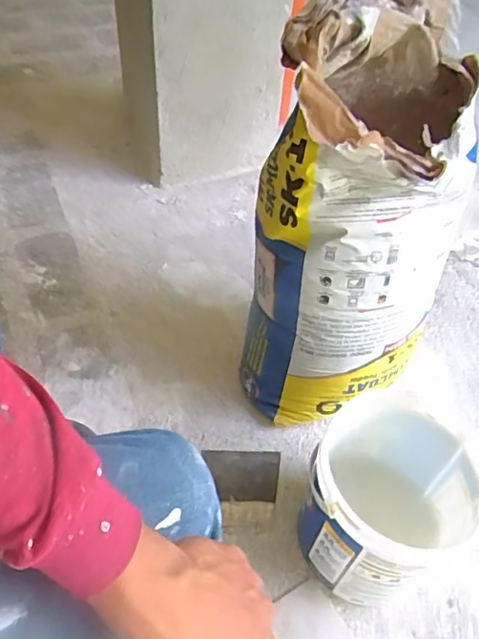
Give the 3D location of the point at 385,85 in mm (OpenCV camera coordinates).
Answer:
(152, -244, 566)

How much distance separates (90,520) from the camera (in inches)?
12.16

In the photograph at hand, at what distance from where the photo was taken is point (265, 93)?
0.968 metres

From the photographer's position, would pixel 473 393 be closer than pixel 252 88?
Yes

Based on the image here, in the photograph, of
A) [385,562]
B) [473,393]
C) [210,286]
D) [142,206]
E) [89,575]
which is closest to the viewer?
[89,575]

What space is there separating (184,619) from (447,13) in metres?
0.546

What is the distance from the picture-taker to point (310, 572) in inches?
25.26

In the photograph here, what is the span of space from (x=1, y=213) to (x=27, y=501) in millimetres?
795

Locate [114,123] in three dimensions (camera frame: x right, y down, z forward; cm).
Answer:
(-25.9, -40.6, 114.9)

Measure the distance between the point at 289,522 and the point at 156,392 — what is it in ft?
0.842

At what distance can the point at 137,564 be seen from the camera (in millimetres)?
321

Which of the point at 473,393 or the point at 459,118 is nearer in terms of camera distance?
the point at 459,118

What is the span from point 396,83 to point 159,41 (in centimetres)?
46.2

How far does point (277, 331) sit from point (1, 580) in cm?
40.5

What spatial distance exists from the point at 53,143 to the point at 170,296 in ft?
1.628

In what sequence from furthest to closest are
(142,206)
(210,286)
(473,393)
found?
(142,206), (210,286), (473,393)

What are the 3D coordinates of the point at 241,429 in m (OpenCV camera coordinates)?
(0.004, 0.153, 0.763)

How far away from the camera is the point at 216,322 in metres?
0.860

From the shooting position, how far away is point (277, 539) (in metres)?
0.668

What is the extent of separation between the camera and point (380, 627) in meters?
0.607

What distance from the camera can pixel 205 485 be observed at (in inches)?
18.35

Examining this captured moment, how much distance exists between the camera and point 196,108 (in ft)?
3.214
